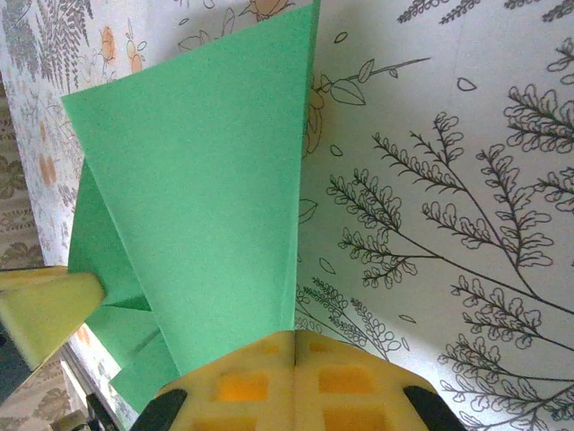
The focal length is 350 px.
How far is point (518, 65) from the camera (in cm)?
6.7
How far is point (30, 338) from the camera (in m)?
0.14
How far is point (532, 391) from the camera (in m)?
0.08
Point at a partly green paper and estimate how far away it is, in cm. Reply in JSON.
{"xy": [195, 163], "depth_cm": 11.3}
